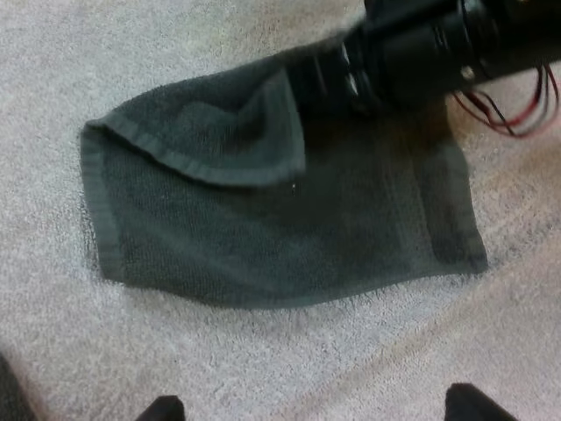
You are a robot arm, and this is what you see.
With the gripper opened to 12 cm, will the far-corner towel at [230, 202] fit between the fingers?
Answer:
no
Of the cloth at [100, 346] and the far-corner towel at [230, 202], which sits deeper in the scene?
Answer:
the far-corner towel
